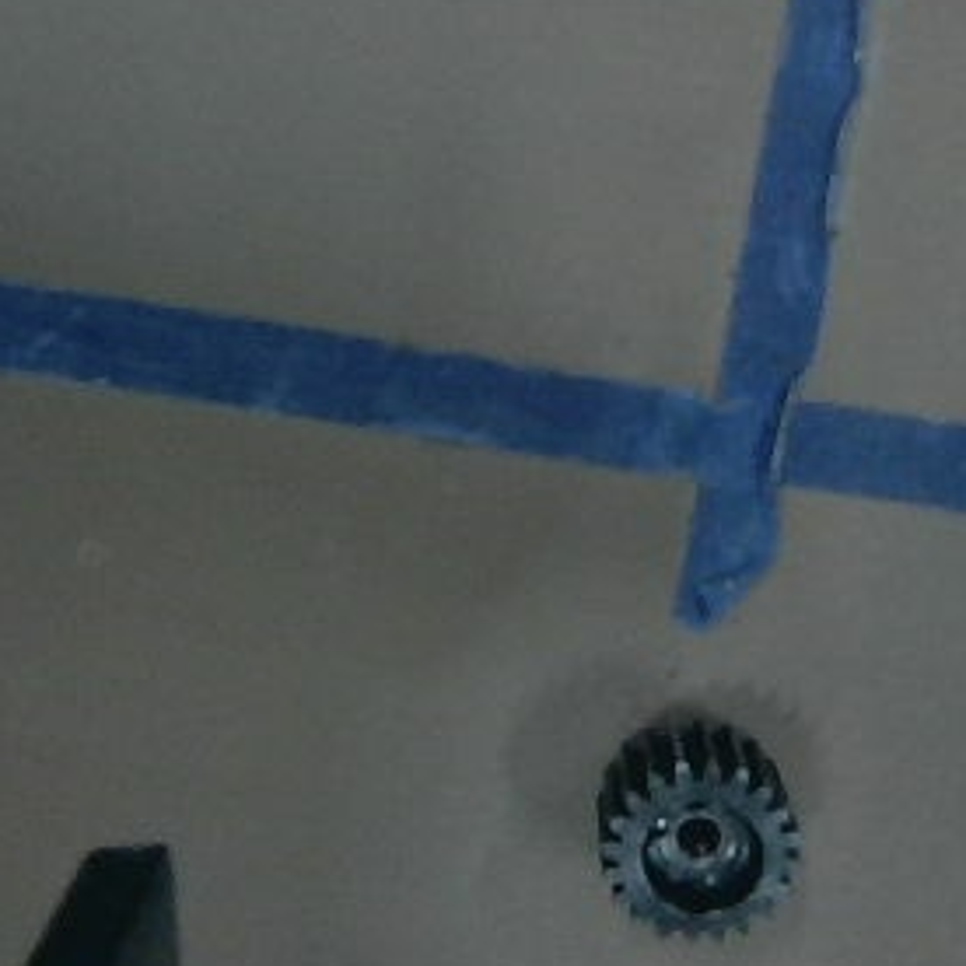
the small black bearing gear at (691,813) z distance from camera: 0.18 meters
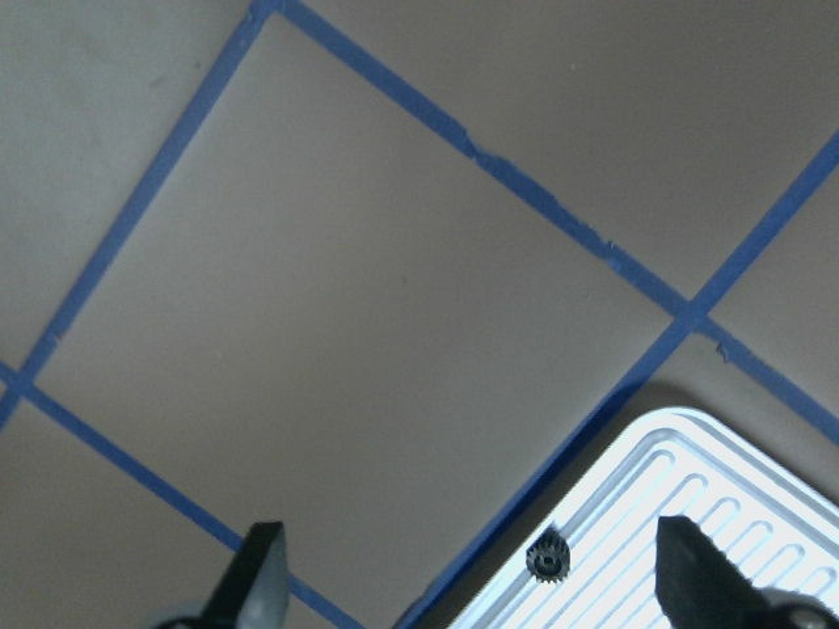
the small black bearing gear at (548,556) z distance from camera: 0.30 meters
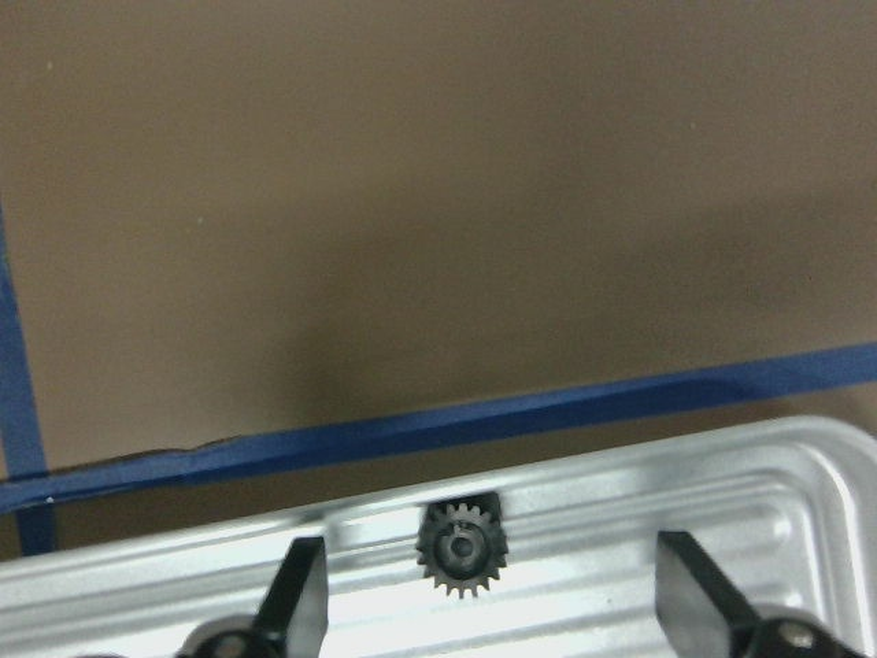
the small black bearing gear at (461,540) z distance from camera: 0.15 meters
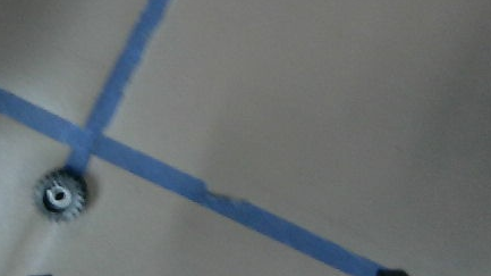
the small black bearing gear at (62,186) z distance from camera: 0.23 meters
